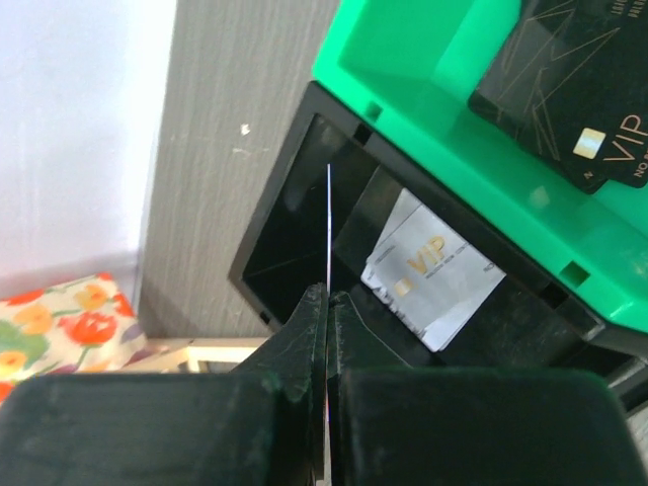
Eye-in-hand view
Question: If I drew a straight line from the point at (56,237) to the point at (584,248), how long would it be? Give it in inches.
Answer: Approx. 16.9 inches.

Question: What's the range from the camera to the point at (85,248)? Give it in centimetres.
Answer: Approx. 43.8 centimetres.

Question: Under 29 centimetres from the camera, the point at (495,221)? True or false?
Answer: True.

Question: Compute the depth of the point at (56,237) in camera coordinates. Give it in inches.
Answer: Approx. 16.1 inches.

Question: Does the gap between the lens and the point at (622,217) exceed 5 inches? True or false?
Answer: True.

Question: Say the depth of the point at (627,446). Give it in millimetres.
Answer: Approx. 31 millimetres.

